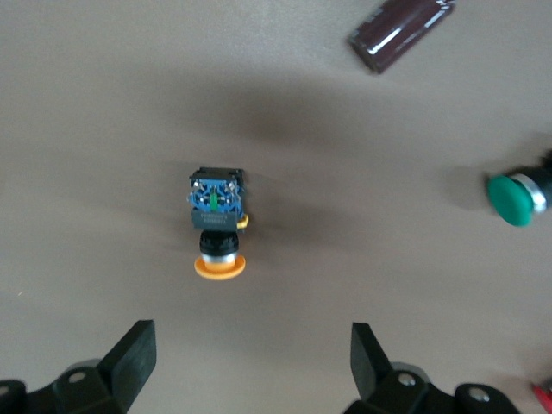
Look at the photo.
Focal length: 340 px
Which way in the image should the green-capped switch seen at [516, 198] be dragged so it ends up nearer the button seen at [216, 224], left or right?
left

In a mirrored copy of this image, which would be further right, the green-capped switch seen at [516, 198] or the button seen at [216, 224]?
the button

